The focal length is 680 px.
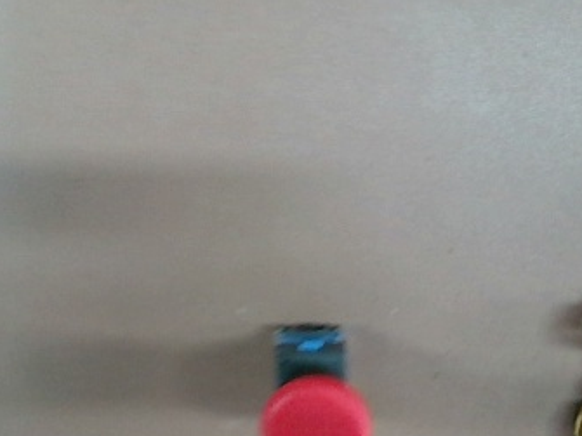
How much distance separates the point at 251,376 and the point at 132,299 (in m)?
0.064

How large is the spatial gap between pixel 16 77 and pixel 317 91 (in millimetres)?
129

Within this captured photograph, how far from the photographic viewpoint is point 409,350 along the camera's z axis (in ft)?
0.997

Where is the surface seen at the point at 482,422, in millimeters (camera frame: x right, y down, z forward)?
(88, 94, 309)

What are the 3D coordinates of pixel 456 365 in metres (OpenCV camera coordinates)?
(0.074, 0.067, 0.305)

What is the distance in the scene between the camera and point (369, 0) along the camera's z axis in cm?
28.3

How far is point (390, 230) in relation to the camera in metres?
0.296

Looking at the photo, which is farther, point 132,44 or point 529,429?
point 529,429

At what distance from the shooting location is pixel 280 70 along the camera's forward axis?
0.940ft

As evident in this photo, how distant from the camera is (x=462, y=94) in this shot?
0.288 m

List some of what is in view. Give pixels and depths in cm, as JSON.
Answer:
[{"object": "red button", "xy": [317, 426], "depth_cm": 22.9}]

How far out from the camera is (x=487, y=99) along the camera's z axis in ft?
0.948

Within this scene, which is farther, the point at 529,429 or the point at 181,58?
the point at 529,429

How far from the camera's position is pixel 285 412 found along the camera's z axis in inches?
8.98

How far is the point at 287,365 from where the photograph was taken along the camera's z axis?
0.264 meters

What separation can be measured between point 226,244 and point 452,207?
9.9cm

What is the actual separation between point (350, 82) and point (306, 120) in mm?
24

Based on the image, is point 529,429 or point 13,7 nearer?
point 13,7
